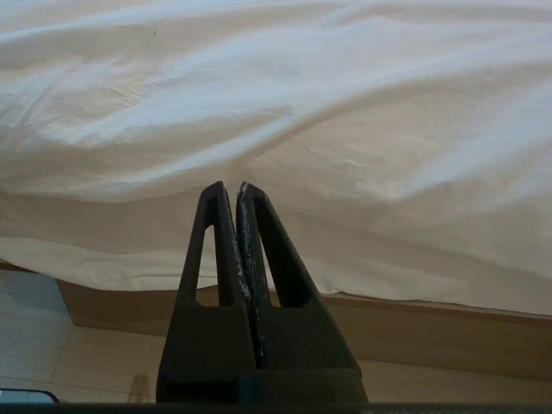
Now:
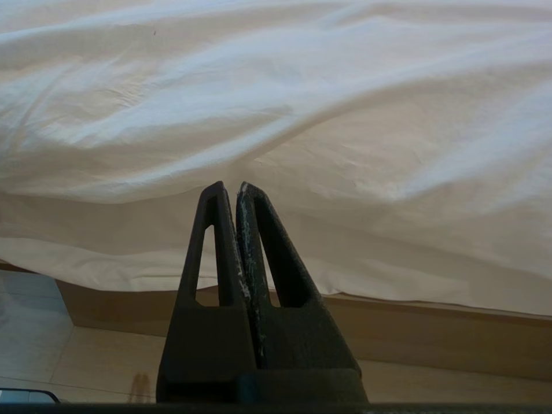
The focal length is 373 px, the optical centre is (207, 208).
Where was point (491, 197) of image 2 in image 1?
[490, 196]
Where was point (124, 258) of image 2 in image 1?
[124, 258]
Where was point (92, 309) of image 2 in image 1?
[92, 309]
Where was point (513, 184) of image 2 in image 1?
[512, 184]
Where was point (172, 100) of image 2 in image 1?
[172, 100]
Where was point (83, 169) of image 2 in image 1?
[83, 169]
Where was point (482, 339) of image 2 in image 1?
[482, 338]
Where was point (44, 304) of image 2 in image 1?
[44, 304]
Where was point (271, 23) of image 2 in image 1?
[271, 24]
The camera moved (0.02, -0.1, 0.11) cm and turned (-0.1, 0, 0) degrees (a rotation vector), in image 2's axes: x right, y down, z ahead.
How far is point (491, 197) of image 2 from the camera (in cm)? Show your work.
Match in image 1: (490, 196)
Lens distortion: small
With the camera's turn undone = (490, 196) rotated by (0.1, 0, 0) degrees = (490, 195)
Shift in y = 195 - 197 = -2 px, too small to triangulate
Estimated depth: about 33.1 cm
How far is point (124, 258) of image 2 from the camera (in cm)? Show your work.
Match in image 1: (124, 258)
Lens distortion: small
With the camera's turn undone = (124, 258) rotated by (0.1, 0, 0) degrees = (124, 257)
Shift in y = 257 - 258 = -1 px, too small to triangulate
Estimated depth: about 52.5 cm
